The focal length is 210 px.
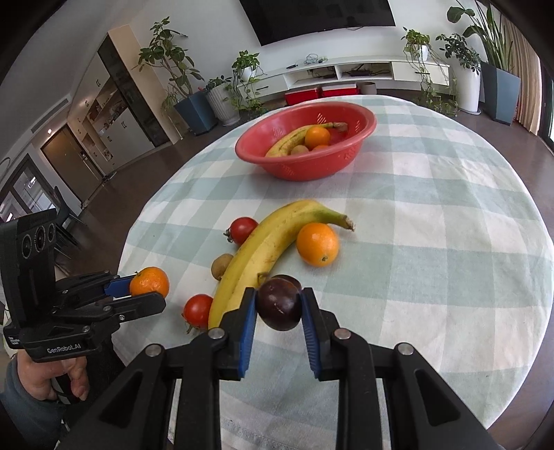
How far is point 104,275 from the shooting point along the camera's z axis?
169 millimetres

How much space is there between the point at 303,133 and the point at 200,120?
2422 mm

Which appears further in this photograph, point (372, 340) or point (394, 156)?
point (394, 156)

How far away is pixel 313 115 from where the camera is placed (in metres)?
0.313

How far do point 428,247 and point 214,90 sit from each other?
7.826ft

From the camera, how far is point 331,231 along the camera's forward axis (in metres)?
0.170

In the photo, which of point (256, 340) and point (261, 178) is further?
point (261, 178)

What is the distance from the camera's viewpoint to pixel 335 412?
105mm

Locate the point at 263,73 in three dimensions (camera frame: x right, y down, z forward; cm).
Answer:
(-14.9, -172.4, 169.3)

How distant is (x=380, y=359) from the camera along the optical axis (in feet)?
0.218

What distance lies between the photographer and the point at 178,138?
2.657 m

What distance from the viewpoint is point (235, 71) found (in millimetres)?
1623

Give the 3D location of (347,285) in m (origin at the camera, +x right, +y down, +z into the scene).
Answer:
(0.057, 0.037, 0.165)

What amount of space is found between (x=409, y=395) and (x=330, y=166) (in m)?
0.229

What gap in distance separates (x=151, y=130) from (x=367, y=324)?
362.4 centimetres

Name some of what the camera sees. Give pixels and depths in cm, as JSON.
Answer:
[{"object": "dark plum", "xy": [279, 302], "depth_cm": 10.7}]

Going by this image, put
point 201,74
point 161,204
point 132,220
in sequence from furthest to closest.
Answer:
point 201,74 → point 132,220 → point 161,204

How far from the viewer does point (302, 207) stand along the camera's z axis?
194mm
